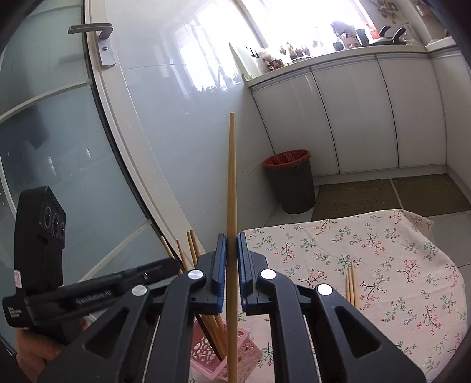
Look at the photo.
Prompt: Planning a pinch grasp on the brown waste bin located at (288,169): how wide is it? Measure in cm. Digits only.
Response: 22

